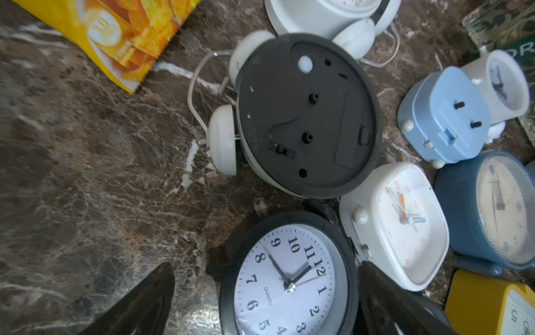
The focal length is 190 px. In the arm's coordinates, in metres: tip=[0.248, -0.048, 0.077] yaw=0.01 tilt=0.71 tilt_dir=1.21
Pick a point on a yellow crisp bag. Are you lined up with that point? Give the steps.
Yellow crisp bag: pixel (123, 31)
Where the gripper would land if lowered straight down: (250, 256)
Gap right in the image ≈ -0.094 m
Gap up in the image ≈ 0.147 m
Image right, in the arm's axes = (cos(yaw), sin(yaw)) = (cos(0.01), sin(0.01)) = (1.000, 0.010)
Image up, in the arm's axes = (-sin(yaw), cos(yaw)) = (-0.010, 1.000)
Move = gap right × image right + gap up × image up = -0.094 × (1.000, 0.010) + 0.147 × (-0.010, 1.000) = (-0.095, 0.146) m
Target = tip + move = (0.248, -0.048) + (-0.095, 0.146) = (0.153, 0.098) m
Length of the move = √((-0.095)² + 0.146²) = 0.174 m
Lined up (within 0.02 m)? 0.174 ≥ 0.02, so no
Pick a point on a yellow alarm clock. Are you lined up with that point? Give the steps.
Yellow alarm clock: pixel (480, 297)
Where the gripper would land if lowered straight down: (250, 256)
Gap right in the image ≈ 0.246 m
Gap up in the image ≈ -0.056 m
Image right, in the arm's axes = (cos(yaw), sin(yaw)) = (cos(0.01), sin(0.01)) = (1.000, 0.010)
Image up, in the arm's axes = (-sin(yaw), cos(yaw)) = (-0.010, 1.000)
Move = gap right × image right + gap up × image up = 0.246 × (1.000, 0.010) + (-0.056) × (-0.010, 1.000) = (0.247, -0.054) m
Target = tip + move = (0.248, -0.048) + (0.247, -0.054) = (0.495, -0.102) m
Length of the move = √(0.247² + (-0.054)²) = 0.253 m
Lined up (within 0.02 m)? 0.253 ≥ 0.02, so no
